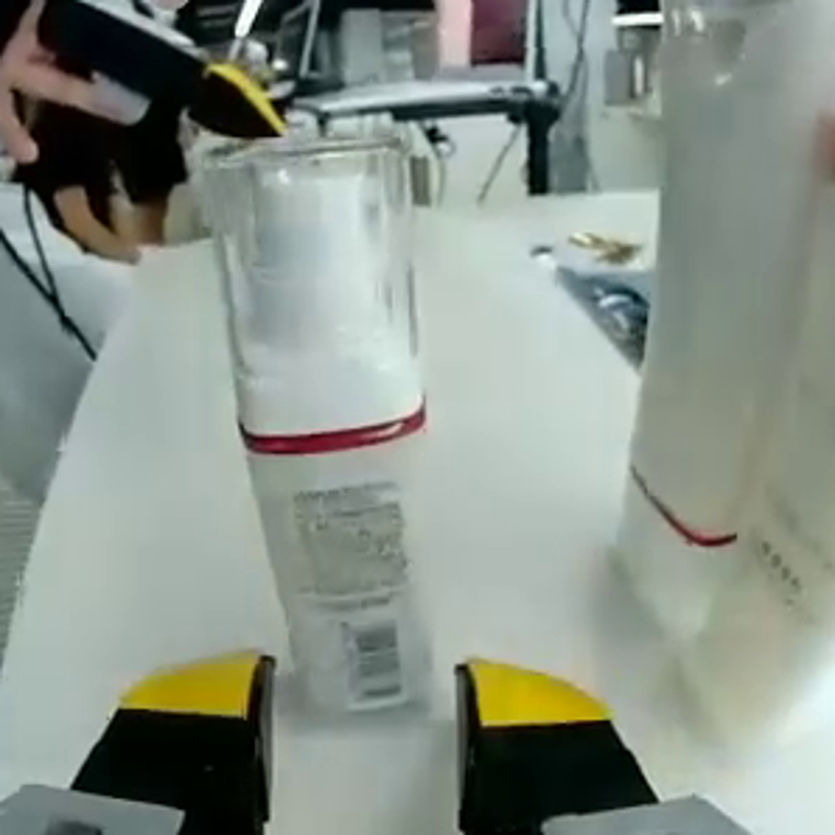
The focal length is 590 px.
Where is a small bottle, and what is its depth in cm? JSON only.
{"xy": [318, 340], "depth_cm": 8.7}
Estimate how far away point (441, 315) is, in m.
0.343
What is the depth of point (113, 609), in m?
0.159
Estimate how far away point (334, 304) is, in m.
0.085
